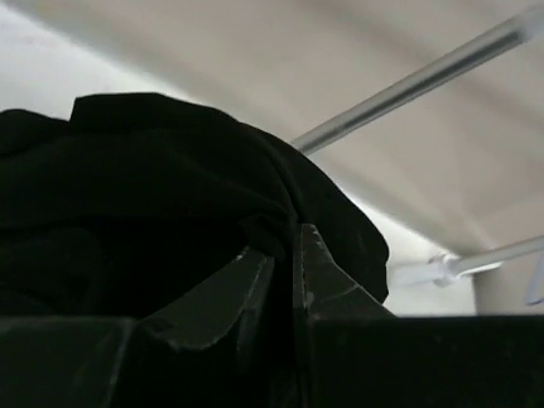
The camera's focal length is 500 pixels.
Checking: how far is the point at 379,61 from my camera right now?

0.633m

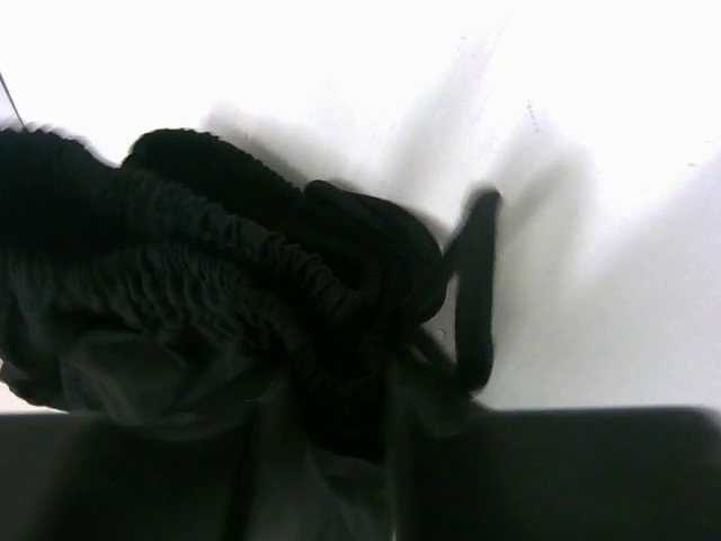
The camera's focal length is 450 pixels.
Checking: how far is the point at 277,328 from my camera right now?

0.119m

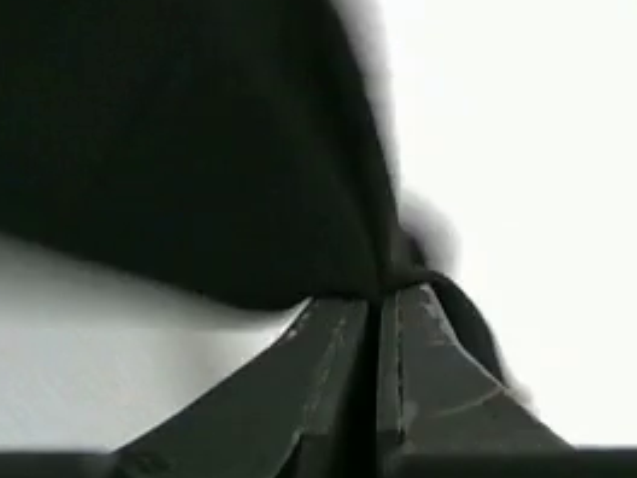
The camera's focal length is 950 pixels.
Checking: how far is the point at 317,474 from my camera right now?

0.079m

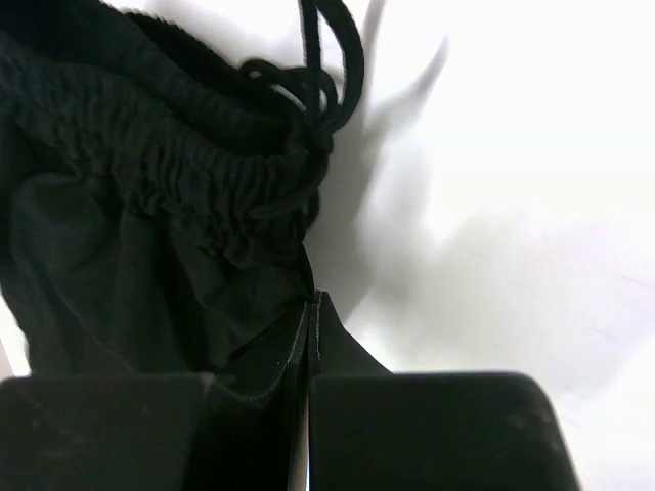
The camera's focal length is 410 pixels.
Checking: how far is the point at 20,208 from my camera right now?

0.173m

